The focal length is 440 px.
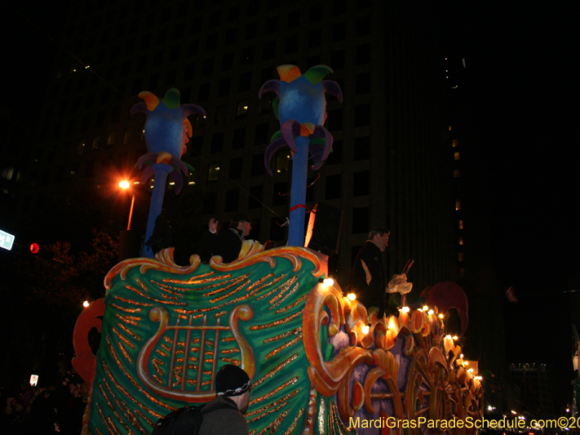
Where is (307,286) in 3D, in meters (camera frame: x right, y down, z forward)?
(0.19, 0.74, 4.82)

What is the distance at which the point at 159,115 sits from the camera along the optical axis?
7213 mm

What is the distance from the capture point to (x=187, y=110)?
7.47 meters

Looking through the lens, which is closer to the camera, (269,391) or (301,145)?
(269,391)

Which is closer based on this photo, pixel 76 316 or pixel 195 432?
pixel 195 432

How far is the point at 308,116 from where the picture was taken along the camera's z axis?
6.19 meters

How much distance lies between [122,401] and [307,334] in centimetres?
252

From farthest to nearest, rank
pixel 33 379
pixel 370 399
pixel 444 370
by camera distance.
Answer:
1. pixel 33 379
2. pixel 444 370
3. pixel 370 399

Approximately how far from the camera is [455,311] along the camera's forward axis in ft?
32.4

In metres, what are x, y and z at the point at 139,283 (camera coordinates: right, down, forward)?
(-1.97, 0.86, 5.76)

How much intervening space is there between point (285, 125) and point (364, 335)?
295 centimetres

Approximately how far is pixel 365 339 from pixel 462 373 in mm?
5808

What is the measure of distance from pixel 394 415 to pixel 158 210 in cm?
459

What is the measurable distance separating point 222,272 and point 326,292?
130 cm

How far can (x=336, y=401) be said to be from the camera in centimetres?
494

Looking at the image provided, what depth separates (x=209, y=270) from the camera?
17.7 feet

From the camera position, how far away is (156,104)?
7325 mm

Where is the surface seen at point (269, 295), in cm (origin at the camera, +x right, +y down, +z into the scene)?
(-23, 87, 498)

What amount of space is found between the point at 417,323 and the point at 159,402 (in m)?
4.35

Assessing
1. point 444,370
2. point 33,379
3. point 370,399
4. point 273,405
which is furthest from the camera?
point 33,379

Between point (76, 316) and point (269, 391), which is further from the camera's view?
point (76, 316)

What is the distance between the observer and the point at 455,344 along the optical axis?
9934 millimetres

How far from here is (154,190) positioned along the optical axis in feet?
23.3
